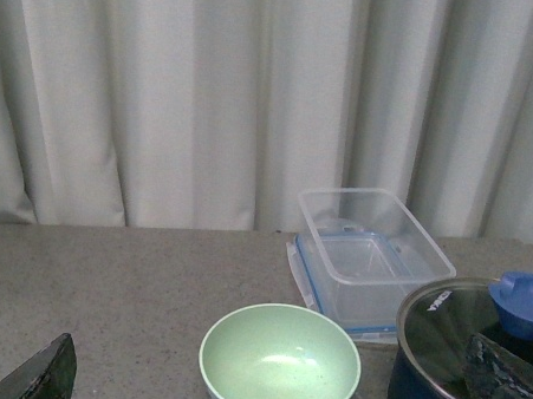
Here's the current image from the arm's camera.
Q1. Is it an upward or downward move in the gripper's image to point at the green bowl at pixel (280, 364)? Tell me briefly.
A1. Down.

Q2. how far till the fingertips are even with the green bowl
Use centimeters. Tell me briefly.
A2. That'd be 25.2 centimetres.

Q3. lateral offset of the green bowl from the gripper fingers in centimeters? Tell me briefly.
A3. Maybe 4.7 centimetres right.

